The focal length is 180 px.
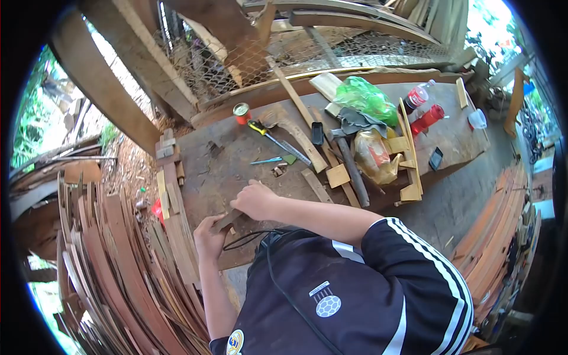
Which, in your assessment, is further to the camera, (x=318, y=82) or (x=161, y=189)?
(x=318, y=82)

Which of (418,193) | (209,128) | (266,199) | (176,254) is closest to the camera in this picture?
(266,199)

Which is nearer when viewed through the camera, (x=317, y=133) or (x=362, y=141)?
(x=362, y=141)

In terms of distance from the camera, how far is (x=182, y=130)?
137.2 cm

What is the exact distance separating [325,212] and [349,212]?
51 mm

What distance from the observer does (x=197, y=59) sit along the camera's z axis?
104.0cm

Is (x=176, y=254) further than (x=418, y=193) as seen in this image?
No

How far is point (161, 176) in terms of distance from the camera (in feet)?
2.355

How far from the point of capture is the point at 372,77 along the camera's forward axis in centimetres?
95.9

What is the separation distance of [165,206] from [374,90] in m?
1.182

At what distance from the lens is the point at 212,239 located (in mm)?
423

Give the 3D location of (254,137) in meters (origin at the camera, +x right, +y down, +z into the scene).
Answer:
(-0.152, -0.212, 0.817)

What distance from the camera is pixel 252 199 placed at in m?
0.419

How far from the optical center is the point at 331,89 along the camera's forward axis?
844 millimetres

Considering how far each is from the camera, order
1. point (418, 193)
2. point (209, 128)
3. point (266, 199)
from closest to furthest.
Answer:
point (266, 199) → point (418, 193) → point (209, 128)

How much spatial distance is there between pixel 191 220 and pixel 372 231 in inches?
30.22

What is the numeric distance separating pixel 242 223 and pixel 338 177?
456mm

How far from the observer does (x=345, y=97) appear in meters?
0.796

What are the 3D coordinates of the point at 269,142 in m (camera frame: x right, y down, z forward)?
(-0.083, -0.182, 0.801)

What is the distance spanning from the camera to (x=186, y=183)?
2.551 feet

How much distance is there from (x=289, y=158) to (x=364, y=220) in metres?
0.507

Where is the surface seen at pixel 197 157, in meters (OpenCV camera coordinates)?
(-0.427, -0.125, 0.788)

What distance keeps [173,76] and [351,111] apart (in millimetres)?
913
